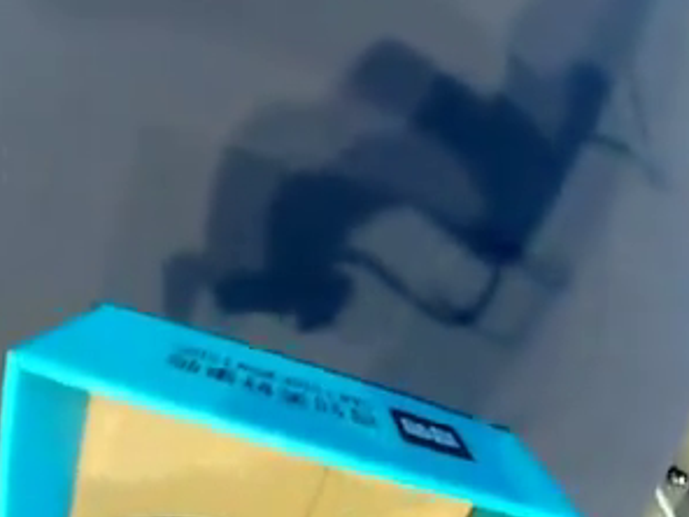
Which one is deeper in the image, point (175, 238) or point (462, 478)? point (175, 238)
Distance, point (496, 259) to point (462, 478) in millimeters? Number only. 182
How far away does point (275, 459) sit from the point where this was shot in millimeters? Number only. 375
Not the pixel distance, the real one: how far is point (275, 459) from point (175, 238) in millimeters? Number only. 195
